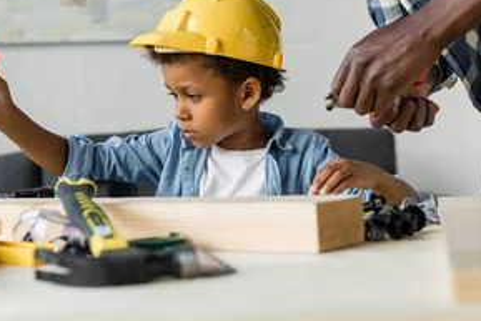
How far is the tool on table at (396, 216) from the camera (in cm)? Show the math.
Opposite edges: (363, 217), (437, 217)
True size ≈ 6.4 cm
Apparent size = 437 - 363 = 74 px
Focal length ≈ 960 px
Depth = focal length · true size / apparent size = 960 · 6.4 / 74 = 83.0 cm
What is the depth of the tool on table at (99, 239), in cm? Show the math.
Opposite edges: (34, 254), (233, 271)
True size ≈ 13.1 cm
Apparent size = √((233 - 34)² + (271 - 254)²) = 200 px
Depth = focal length · true size / apparent size = 960 · 13.1 / 200 = 62.9 cm
